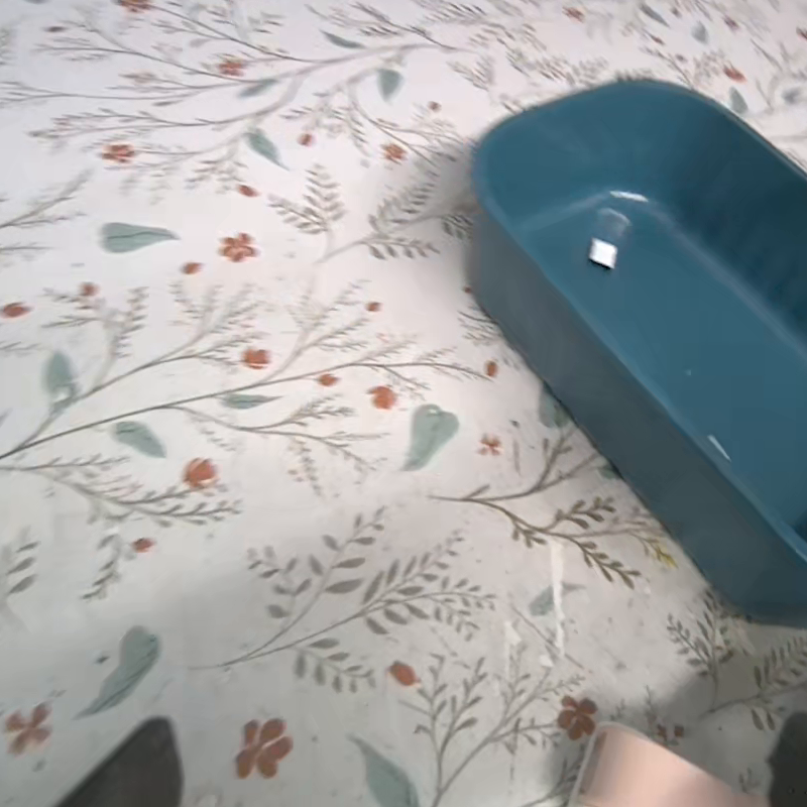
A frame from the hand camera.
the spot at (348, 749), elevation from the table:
0.00 m
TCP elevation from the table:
0.14 m
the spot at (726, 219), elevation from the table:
0.03 m
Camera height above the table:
0.25 m
